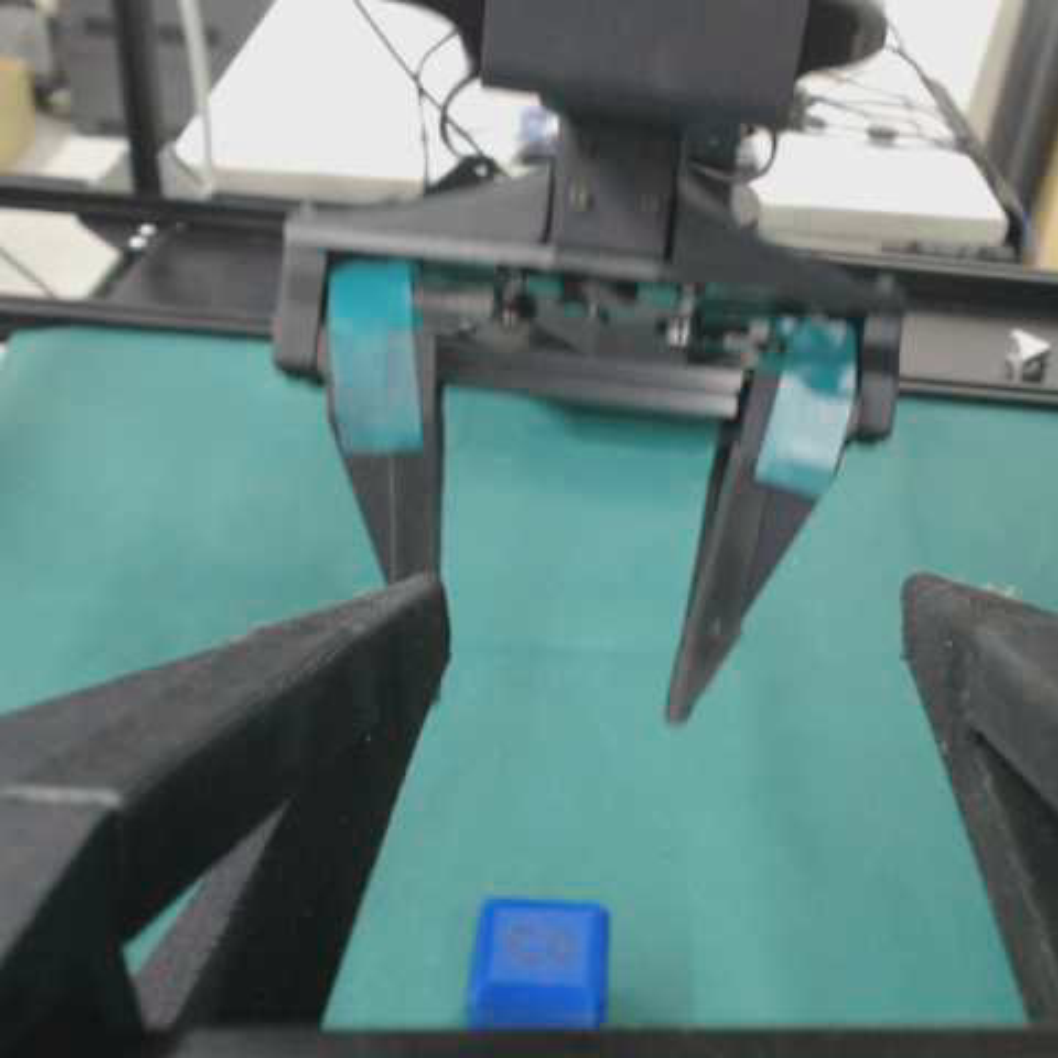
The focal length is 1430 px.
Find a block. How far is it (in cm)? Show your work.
Pixel: (541, 962)
Opposite edges: (472, 964), (607, 964)
Apparent size = 607 - 472 = 135 px
Physical size ≈ 3.8 cm
Depth = focal length × physical size / apparent size = 1430 × 3.8 / 135 = 40.3 cm
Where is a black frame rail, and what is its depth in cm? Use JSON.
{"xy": [1056, 366], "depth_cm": 83.8}
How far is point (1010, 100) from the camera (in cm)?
211.5
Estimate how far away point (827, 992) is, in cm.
46.8
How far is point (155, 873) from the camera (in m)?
0.089
